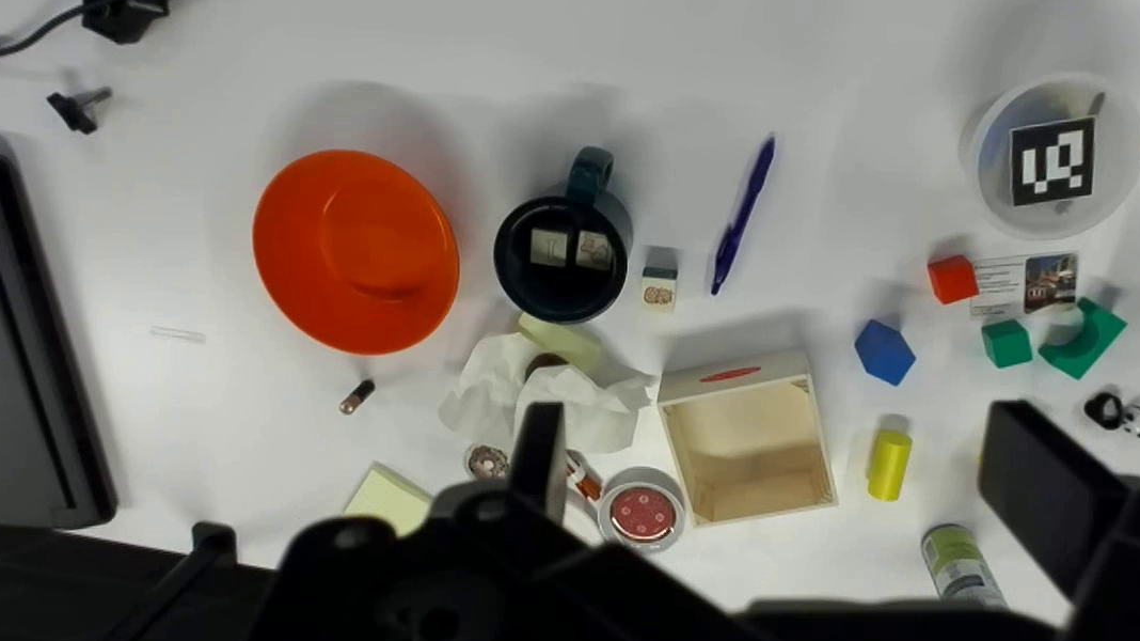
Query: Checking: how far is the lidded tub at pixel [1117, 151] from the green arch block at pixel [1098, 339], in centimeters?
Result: Somewhere around 16.9 cm.
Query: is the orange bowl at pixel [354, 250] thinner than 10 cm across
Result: no
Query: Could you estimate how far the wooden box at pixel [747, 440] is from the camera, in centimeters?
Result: Roughly 74.5 cm.
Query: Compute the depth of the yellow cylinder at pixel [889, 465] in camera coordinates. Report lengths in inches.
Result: Roughly 27.9 in.
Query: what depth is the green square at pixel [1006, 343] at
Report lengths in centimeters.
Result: Depth: 65.1 cm.
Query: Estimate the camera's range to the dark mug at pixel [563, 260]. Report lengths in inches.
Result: I'd estimate 25.5 in.
